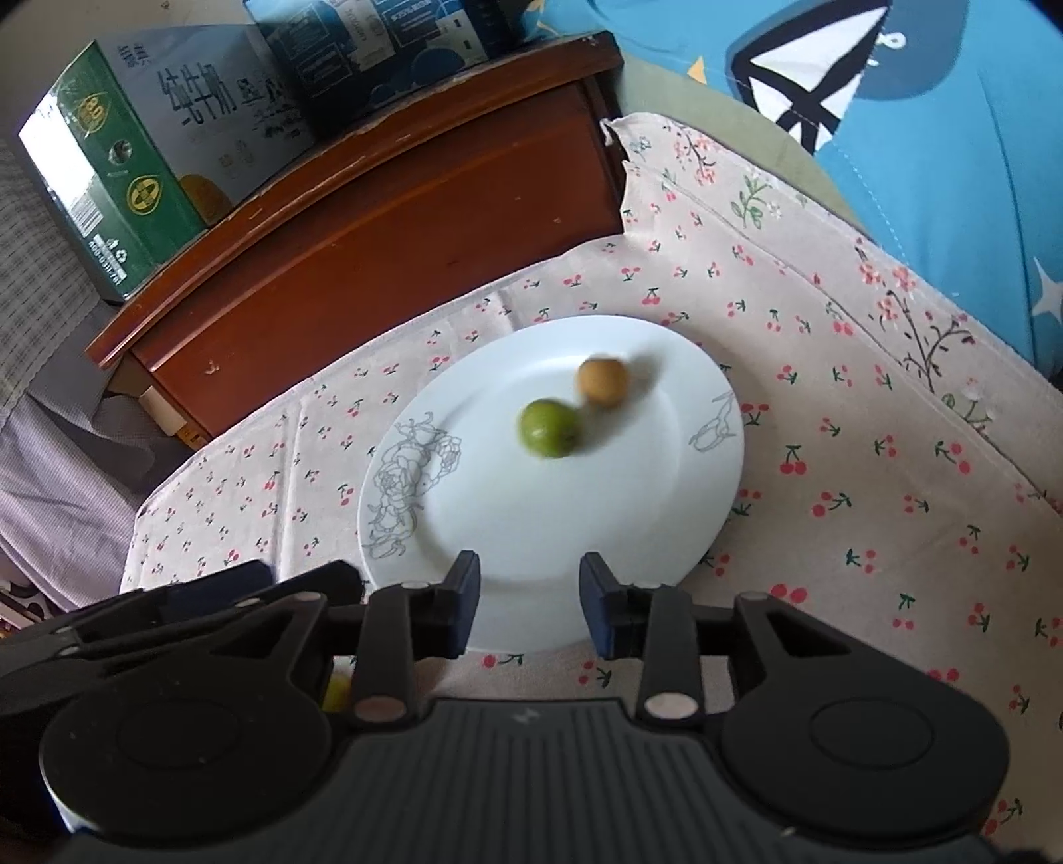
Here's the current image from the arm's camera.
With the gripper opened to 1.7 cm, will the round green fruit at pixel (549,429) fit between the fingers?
no
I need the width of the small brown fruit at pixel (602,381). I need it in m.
about 0.029 m
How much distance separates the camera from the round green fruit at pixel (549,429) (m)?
about 0.241 m
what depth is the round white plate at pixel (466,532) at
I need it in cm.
about 24.2 cm
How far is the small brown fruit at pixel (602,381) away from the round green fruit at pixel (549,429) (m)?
about 0.038 m
